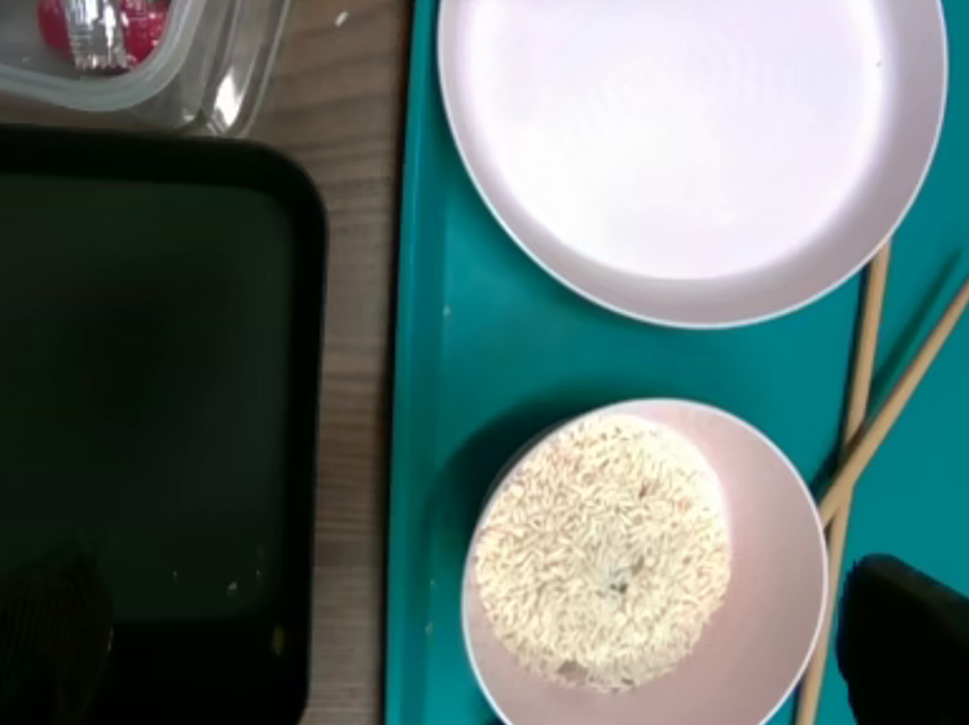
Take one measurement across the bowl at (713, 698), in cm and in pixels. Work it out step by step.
Physical size ≈ 11.6 cm
Edges: (464, 573), (824, 573)
Apparent size = 824 − 464 = 360 px
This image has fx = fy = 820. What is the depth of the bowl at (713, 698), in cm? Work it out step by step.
Distance = focal length × physical size ÷ apparent size = 820 × 11.6 ÷ 360 = 26.4 cm
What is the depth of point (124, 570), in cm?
26.7
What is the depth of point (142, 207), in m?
0.27
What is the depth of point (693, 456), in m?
0.28
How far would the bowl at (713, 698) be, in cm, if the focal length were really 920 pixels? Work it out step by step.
Distance = focal length × physical size ÷ apparent size = 920 × 11.6 ÷ 360 = 29.6 cm
